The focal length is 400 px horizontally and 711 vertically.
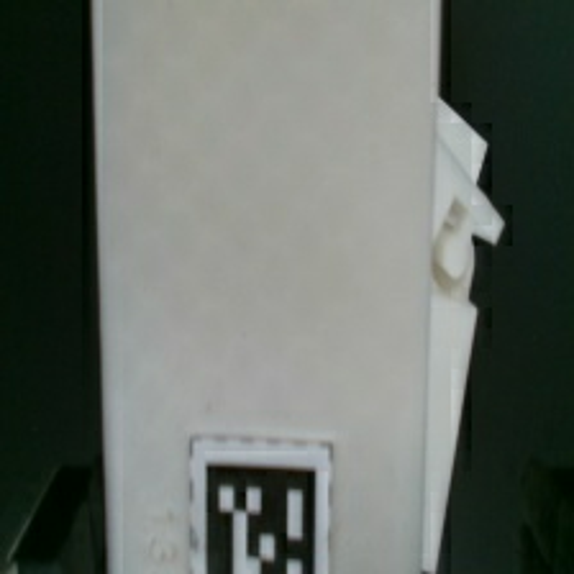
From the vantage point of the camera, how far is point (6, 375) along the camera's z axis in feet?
0.806

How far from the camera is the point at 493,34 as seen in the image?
0.217 meters

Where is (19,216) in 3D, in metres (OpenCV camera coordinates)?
(-0.160, -0.022, 0.239)

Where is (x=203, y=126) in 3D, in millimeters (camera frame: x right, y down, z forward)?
(-13, -14, 62)

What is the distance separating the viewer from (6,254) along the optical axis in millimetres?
243

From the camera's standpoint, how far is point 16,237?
0.241 meters

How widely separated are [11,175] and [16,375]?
0.221 ft

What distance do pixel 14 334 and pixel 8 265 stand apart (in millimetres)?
24

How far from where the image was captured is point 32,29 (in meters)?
0.226

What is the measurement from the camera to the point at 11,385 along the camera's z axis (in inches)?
9.67

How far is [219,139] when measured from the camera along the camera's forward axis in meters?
0.063

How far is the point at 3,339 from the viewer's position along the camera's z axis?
247 mm

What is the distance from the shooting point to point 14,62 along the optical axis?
0.228m

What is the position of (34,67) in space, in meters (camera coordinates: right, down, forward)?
(-0.144, -0.068, 0.227)
